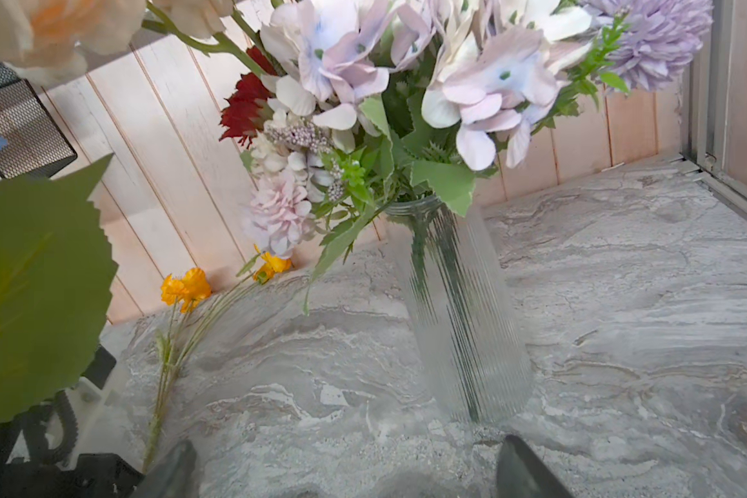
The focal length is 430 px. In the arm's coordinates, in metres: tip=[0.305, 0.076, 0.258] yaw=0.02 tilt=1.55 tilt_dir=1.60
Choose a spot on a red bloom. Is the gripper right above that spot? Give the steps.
Red bloom: at (247, 110)
Going straight down, the gripper lands: below the image
Gap right in the image ≈ -0.043 m
Gap up in the image ≈ 0.195 m
Image right, in the arm's axes = (cos(yaw), sin(yaw)) = (cos(0.02), sin(0.02)) = (1.000, 0.020)
Image up, in the arm's axes = (-sin(yaw), cos(yaw)) = (-0.020, 1.000)
Move = gap right × image right + gap up × image up = -0.043 × (1.000, 0.020) + 0.195 × (-0.020, 1.000) = (-0.047, 0.194) m
Goal = tip + move = (0.305, 0.076) + (-0.047, 0.194) = (0.258, 0.270) m
Length of the move = √((-0.047)² + 0.194²) = 0.200 m
Lined up (within 0.02 m)? 0.200 ≥ 0.02, so no
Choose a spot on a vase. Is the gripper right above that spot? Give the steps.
Vase: at (471, 346)
Going straight down, the gripper lands: below the image
Gap right in the image ≈ 0.035 m
Gap up in the image ≈ 0.171 m
Image right, in the arm's axes = (cos(yaw), sin(yaw)) = (cos(0.02), sin(0.02)) = (1.000, 0.020)
Image up, in the arm's axes = (-sin(yaw), cos(yaw)) = (-0.020, 1.000)
Move = gap right × image right + gap up × image up = 0.035 × (1.000, 0.020) + 0.171 × (-0.020, 1.000) = (0.032, 0.172) m
Goal = tip + move = (0.305, 0.076) + (0.032, 0.172) = (0.337, 0.248) m
Length of the move = √(0.032² + 0.172²) = 0.175 m
Lined up (within 0.02 m)? 0.175 ≥ 0.02, so no
